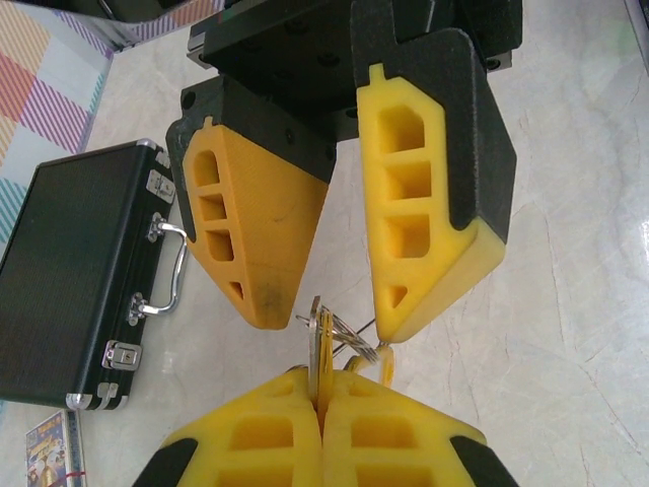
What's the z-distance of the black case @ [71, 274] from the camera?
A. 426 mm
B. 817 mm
A
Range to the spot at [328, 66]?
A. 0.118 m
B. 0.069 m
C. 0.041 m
A
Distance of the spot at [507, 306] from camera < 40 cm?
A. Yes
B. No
A
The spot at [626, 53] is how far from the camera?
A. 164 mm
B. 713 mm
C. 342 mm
C
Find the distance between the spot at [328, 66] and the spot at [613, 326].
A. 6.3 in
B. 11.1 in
B
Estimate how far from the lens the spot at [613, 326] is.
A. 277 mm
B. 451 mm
A
